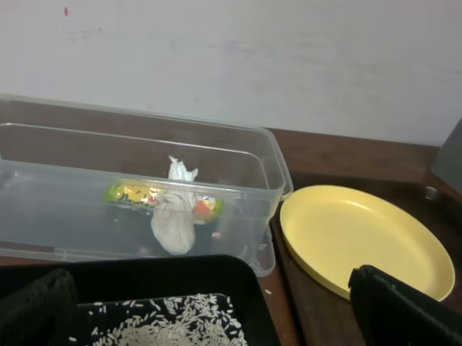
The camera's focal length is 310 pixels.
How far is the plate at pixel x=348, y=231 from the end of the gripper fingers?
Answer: Around 0.329m.
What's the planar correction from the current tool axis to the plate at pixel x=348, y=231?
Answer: Right 0.167m; down 0.156m.
